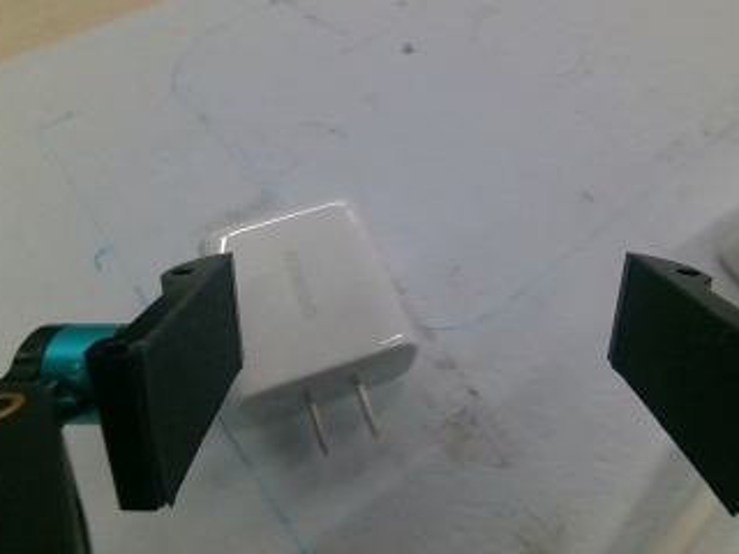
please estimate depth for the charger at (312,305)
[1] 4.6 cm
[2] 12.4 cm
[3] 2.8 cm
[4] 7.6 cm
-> 2
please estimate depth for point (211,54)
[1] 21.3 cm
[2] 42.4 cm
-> 1
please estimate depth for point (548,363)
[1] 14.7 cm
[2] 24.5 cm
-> 1
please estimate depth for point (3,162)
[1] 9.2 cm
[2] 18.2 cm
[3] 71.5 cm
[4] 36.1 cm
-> 2
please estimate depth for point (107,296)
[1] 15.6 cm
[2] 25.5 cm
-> 1
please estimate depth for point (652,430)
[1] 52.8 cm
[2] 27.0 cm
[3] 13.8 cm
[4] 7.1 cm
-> 3
